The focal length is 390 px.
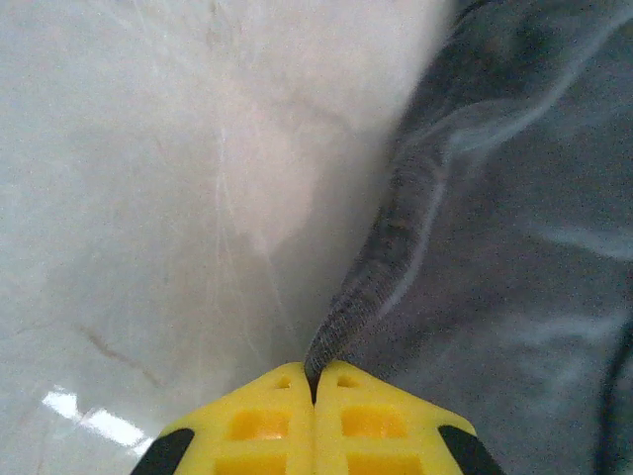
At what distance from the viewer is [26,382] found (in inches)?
3.63

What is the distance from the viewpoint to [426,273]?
119 millimetres

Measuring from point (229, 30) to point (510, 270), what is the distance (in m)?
0.114

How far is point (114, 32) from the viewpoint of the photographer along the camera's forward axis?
0.087 m

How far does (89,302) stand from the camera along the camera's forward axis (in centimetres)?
9.4

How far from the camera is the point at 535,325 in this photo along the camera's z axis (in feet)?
0.459

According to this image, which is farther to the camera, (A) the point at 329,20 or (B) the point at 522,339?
(B) the point at 522,339

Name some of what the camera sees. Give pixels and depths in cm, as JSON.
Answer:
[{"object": "hem", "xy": [371, 287], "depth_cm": 10.5}]

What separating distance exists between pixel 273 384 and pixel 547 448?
13.9 cm

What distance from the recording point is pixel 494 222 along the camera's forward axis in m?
0.126

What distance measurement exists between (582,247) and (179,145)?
0.468ft

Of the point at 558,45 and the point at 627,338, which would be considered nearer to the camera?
the point at 558,45

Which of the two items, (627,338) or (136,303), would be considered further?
(627,338)

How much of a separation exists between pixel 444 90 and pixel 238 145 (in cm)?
6.4

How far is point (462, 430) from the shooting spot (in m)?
0.062

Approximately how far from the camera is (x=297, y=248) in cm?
11.2

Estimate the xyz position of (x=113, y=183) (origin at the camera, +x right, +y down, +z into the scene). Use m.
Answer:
(-0.047, -0.013, 0.092)

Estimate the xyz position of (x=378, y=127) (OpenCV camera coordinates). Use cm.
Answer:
(2.0, -3.3, 11.5)
